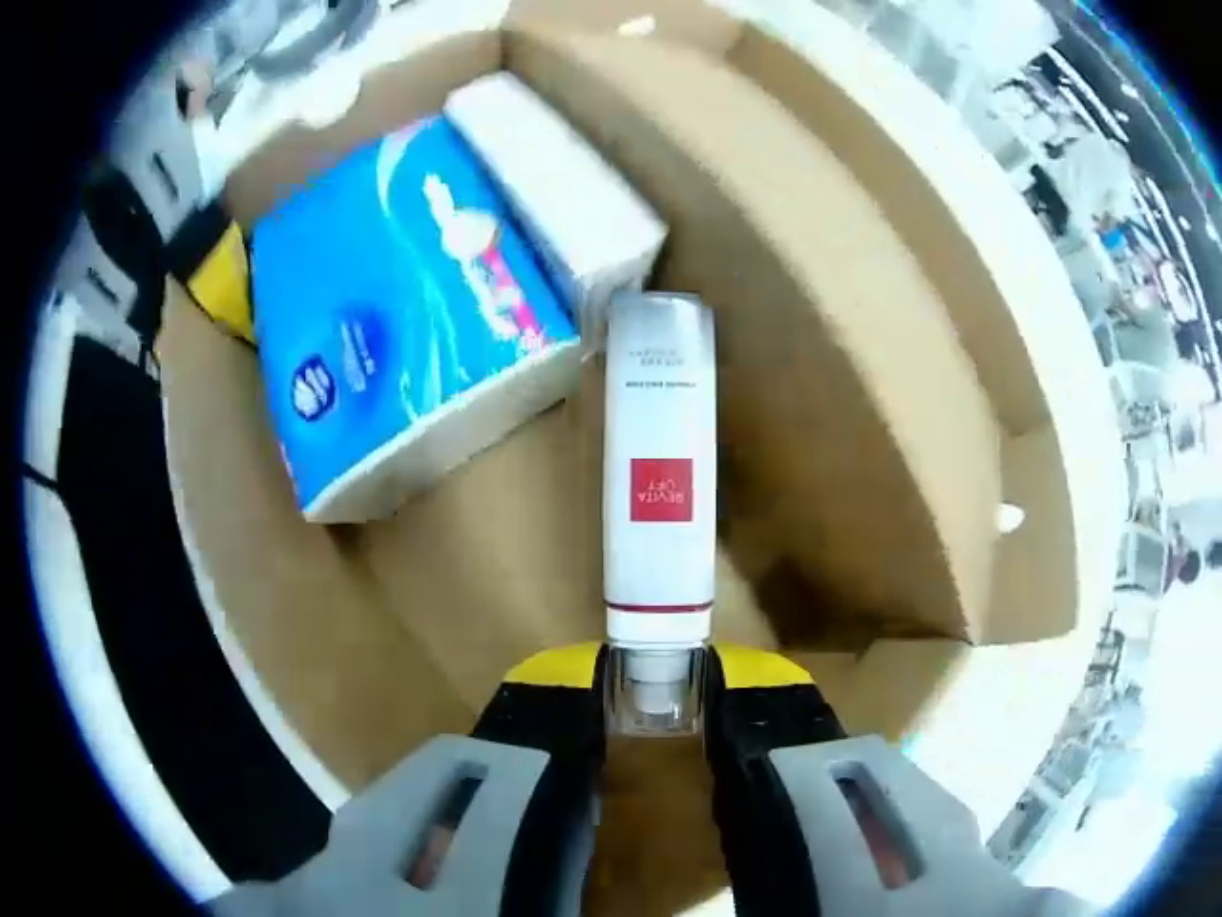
**Question:** hey, in this photo is the white bottle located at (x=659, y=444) on the left or right side of the carton located at (x=863, y=486)?
**Answer:** left

**Question:** Looking at this image, is the white bottle placed to the right or the left of the blue EDI wipes pack?
**Answer:** right

**Question:** Considering the gripper fingers open to 13 millimeters, is the white bottle narrow enough to fit between them? Return a boolean.
**Answer:** false

**Question:** Down or up in the picture: which way must the blue EDI wipes pack go to end up at the carton located at (x=863, y=486)?
**Answer:** down

